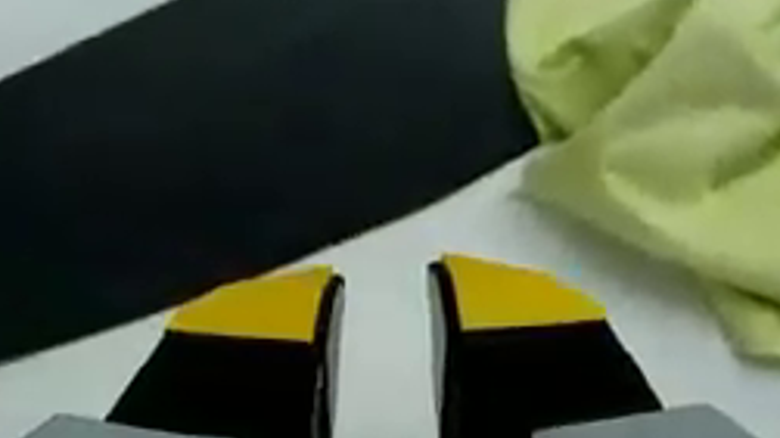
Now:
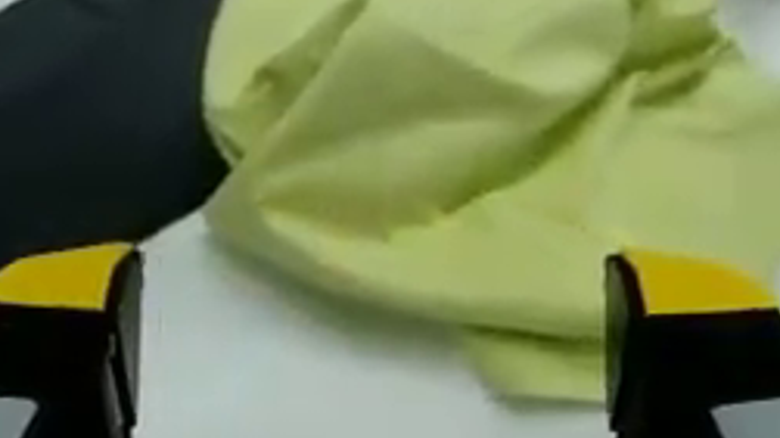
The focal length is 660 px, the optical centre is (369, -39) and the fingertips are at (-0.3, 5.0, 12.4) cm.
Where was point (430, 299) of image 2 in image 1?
[713, 260]
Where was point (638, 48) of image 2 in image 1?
out of view
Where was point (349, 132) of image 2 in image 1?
[668, 108]
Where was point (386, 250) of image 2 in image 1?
[679, 214]
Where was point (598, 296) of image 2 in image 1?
out of view
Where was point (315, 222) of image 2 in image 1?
[631, 183]
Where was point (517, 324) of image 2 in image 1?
[770, 292]
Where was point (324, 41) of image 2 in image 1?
[647, 27]
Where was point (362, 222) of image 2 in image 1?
[660, 187]
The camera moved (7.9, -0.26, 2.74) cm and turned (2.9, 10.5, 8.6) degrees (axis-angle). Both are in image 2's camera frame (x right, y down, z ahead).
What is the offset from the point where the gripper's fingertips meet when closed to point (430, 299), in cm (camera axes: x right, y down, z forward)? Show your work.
Same point in image 1: (713, 260)
Lens distortion: too large to triangulate
Estimated depth ≈ 17.3 cm
Right of the camera ≈ 1.8 cm
Down from the camera ≈ 9.8 cm
Offset = (right, down, depth) - fingertips = (1.8, 9.8, 17.3) - (-0.3, 5.0, 12.4) = (2.1, 4.8, 4.9) cm
If I closed now, would that point be between the fingertips? no
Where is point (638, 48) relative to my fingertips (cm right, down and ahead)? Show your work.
Same point in image 1: out of view, so can't triangulate
Estimated depth ≈ 27.9 cm
Right of the camera ≈ 12.2 cm
Down from the camera ≈ 3.9 cm
Offset = (right, down, depth) - fingertips = (12.2, 3.9, 27.9) - (-0.3, 5.0, 12.4) = (12.5, -1.1, 15.5) cm
If I closed now, would that point be between the fingertips? no
